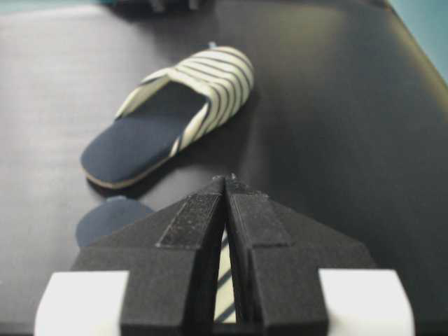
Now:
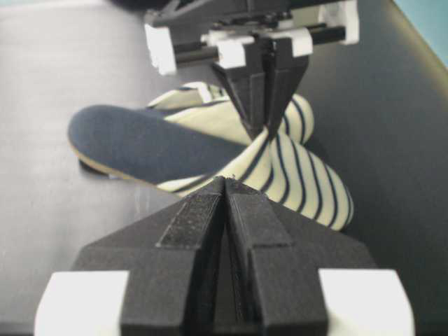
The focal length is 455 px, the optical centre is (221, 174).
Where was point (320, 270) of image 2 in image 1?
on the gripper
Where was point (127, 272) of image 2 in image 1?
on the gripper
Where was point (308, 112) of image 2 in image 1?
hidden
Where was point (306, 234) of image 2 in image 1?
on the gripper
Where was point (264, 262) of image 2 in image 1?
on the gripper
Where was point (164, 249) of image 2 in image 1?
on the gripper
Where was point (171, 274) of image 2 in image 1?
on the gripper
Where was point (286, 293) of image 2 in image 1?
on the gripper
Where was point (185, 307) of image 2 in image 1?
on the gripper
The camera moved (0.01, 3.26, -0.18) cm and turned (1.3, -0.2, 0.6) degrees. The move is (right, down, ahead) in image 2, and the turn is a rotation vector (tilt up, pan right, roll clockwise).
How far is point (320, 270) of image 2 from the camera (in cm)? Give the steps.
In image 1: it moves with the camera, so can't triangulate
Depth ≈ 6.3 cm
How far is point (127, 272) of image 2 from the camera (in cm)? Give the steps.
In image 1: it moves with the camera, so can't triangulate
Depth ≈ 6.2 cm
